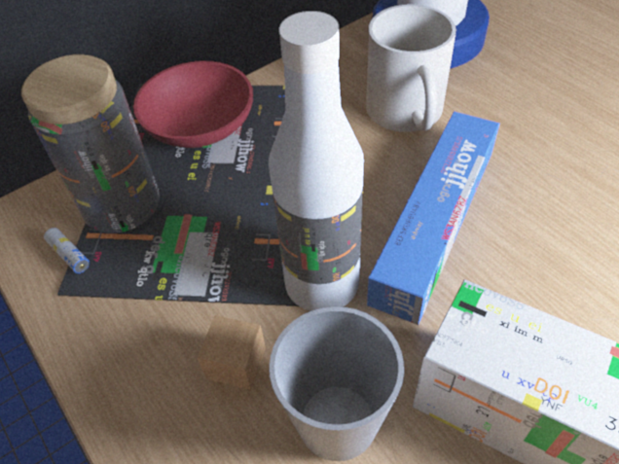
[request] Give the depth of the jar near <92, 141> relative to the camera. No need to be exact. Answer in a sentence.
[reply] The camera sees the jar near <92, 141> at a depth of 44 cm.
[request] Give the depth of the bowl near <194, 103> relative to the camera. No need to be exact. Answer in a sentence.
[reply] The scene depth at the bowl near <194, 103> is 63 cm.
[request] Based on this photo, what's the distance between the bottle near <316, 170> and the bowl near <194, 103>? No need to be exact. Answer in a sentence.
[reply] Taking depth into account, the bottle near <316, 170> and the bowl near <194, 103> are 32 cm apart.
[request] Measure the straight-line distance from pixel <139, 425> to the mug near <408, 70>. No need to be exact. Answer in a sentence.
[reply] The direct distance between pixel <139, 425> and the mug near <408, 70> works out to 37 cm.
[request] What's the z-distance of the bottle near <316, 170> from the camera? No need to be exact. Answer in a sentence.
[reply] The scene depth at the bottle near <316, 170> is 35 cm.
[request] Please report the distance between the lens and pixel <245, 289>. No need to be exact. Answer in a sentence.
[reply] The camera's distance to pixel <245, 289> comes out to 48 cm.
